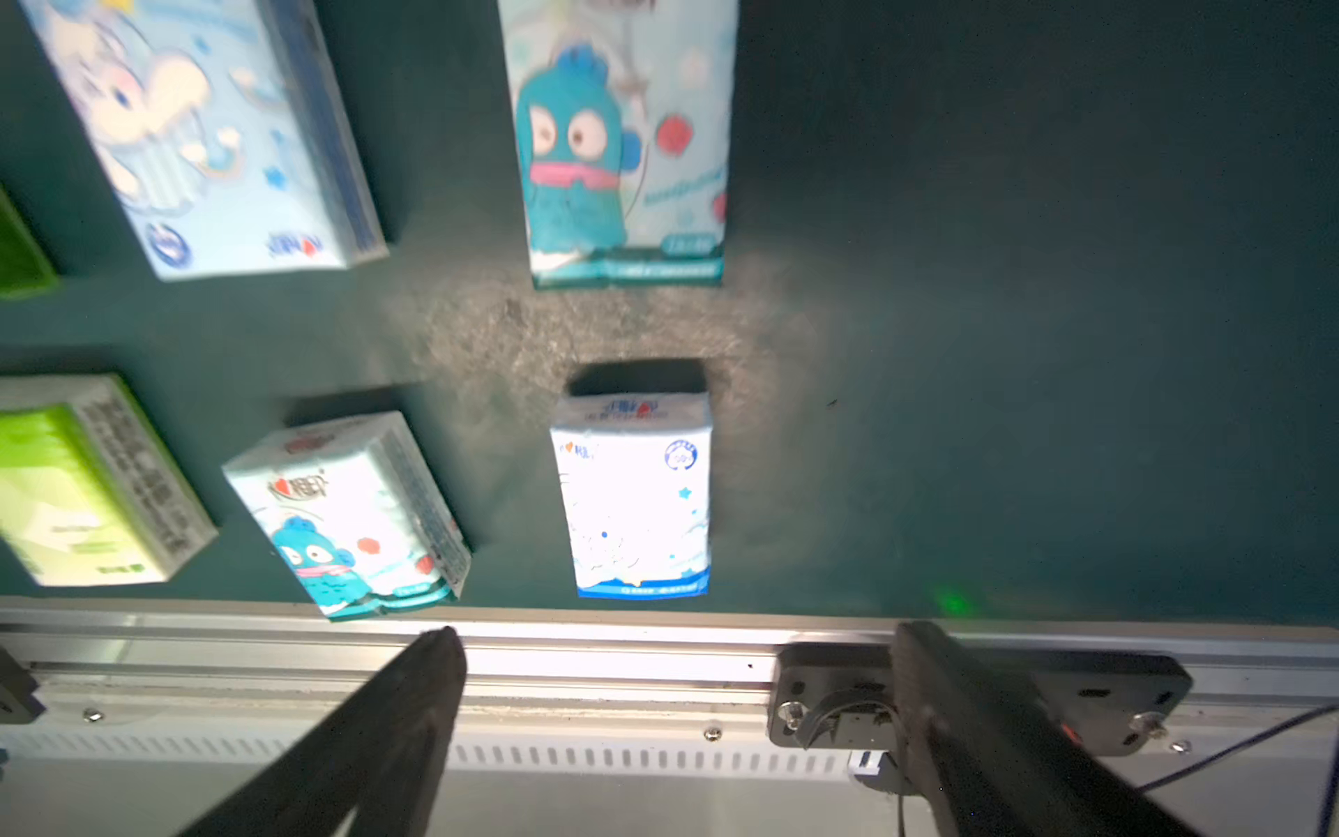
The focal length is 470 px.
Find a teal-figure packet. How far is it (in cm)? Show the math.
Location: (621, 71)
Edges: (517, 143), (728, 143)
Apparent size = 728 - 517 = 211 px
Actual size ≈ 5.2 cm
Distance = focal length · actual size / apparent size = 470 · 5.2 / 211 = 11.6 cm
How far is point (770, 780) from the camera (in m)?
0.288
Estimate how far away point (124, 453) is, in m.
0.174
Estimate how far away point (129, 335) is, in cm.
16.5
